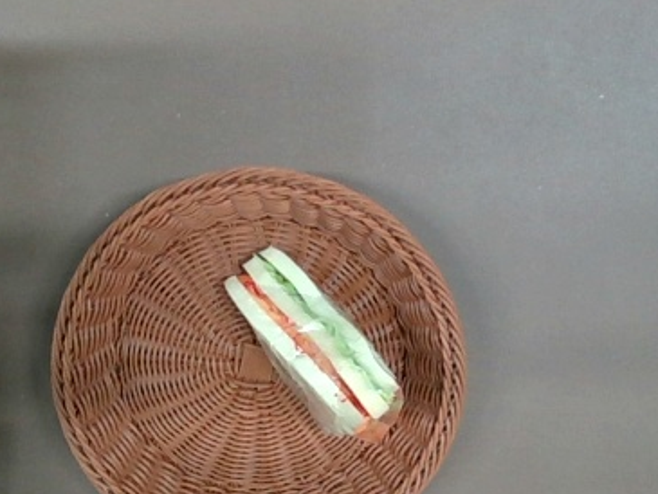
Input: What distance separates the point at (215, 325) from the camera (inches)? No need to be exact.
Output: About 20 in.
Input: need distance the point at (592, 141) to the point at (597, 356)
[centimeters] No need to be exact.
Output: Roughly 16 cm in a straight line.
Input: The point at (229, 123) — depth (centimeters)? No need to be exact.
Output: Approximately 51 cm.
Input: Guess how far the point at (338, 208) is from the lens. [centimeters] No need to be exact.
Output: Estimated at 47 cm.
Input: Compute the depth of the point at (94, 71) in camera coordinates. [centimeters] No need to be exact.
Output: Approximately 50 cm.
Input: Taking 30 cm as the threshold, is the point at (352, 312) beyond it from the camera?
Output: Yes.
